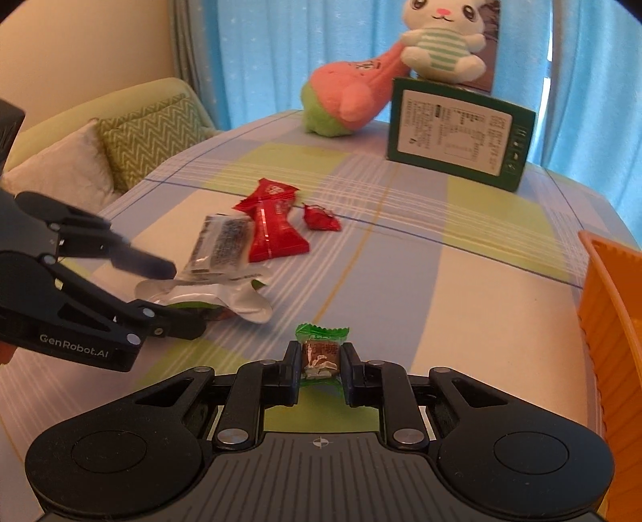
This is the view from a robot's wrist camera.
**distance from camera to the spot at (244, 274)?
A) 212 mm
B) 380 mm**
A

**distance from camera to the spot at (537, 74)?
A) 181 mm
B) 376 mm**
B

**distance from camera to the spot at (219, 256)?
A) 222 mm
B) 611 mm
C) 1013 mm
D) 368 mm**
A

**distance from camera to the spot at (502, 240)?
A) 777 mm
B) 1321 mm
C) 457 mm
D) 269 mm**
D

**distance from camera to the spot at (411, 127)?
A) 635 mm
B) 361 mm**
B

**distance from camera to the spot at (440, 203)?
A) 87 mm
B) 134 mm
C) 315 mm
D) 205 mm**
C

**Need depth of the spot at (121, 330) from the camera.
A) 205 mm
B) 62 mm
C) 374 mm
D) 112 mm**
D

